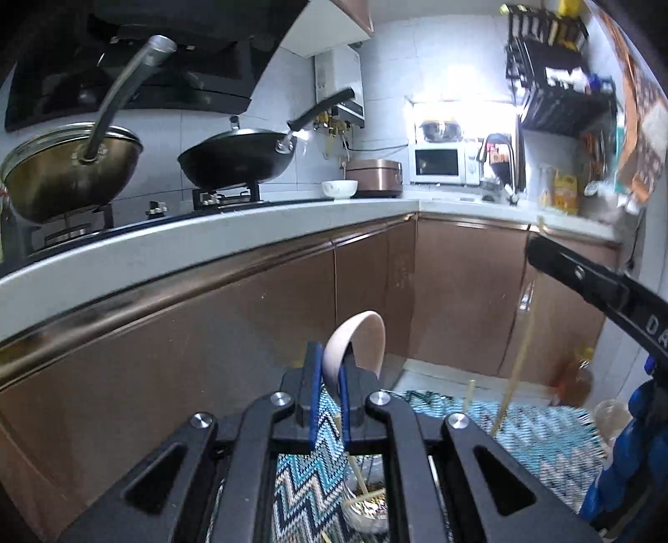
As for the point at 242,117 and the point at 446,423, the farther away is the point at 242,117.
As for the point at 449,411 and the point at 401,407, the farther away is the point at 449,411.
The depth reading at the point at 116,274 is 0.164 m.
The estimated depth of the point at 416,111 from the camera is 1.244 m.
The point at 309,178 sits 1.224 m from the camera.
